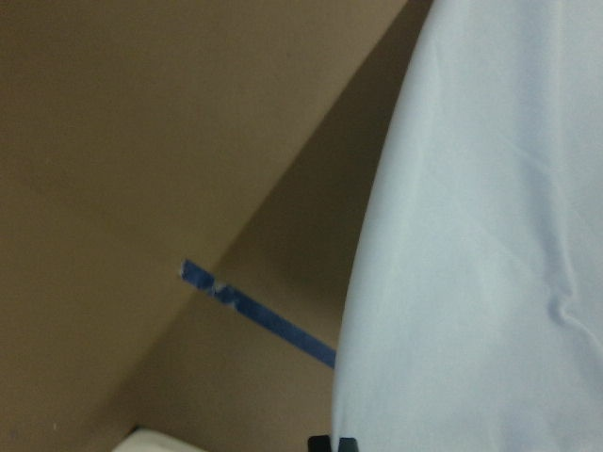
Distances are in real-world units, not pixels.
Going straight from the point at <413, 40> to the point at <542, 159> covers 11 cm.
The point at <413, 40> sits 24 cm from the camera.
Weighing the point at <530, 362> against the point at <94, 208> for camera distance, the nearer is the point at <94, 208>.
